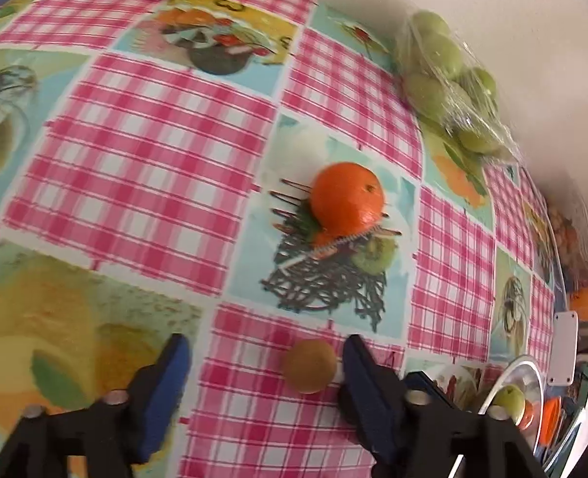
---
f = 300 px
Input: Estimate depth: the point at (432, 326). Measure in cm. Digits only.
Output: 19
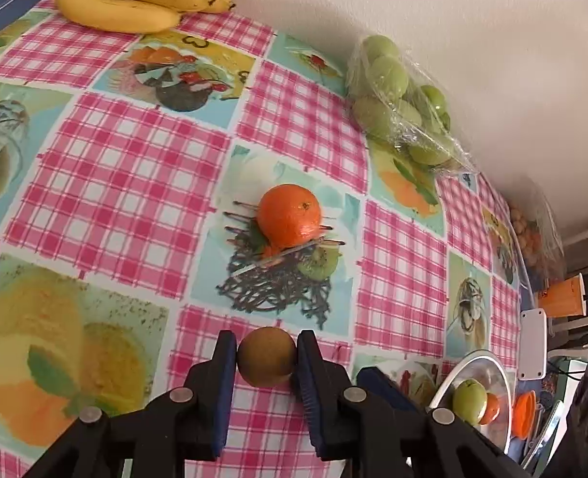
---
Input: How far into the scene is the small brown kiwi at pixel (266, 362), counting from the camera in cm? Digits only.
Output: 11
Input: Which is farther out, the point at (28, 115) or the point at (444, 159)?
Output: point at (444, 159)
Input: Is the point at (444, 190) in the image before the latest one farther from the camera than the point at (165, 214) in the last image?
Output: Yes.
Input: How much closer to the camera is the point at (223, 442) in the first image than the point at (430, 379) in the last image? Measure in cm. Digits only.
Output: 12
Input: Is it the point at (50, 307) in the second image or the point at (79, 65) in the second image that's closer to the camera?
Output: point at (50, 307) in the second image
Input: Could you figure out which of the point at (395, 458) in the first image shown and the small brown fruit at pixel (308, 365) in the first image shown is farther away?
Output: small brown fruit at pixel (308, 365) in the first image shown
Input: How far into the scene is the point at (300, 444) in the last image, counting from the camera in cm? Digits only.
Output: 16
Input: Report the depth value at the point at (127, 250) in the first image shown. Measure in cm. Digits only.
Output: 12
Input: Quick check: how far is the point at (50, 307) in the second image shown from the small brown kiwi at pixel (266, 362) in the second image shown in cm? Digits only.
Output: 12
